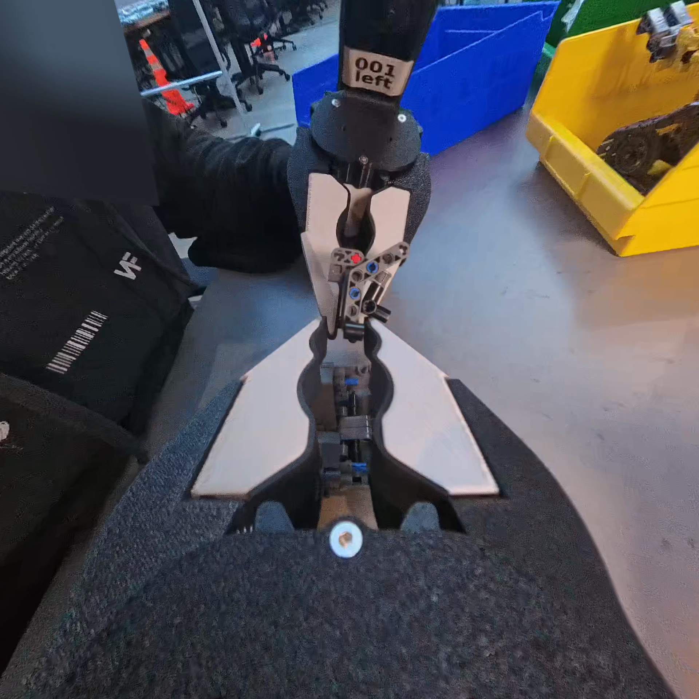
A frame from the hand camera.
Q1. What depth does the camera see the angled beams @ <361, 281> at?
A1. Roughly 5.4 inches.

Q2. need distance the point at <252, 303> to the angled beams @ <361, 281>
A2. Roughly 8.3 inches.

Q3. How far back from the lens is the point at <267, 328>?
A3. Roughly 11.4 inches.

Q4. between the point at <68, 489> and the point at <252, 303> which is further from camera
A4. The point at <252, 303>.

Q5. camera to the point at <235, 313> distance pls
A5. Roughly 12.3 inches.

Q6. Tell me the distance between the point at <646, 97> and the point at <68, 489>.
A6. Roughly 24.4 inches.

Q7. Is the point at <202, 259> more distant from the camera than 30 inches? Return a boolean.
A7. False

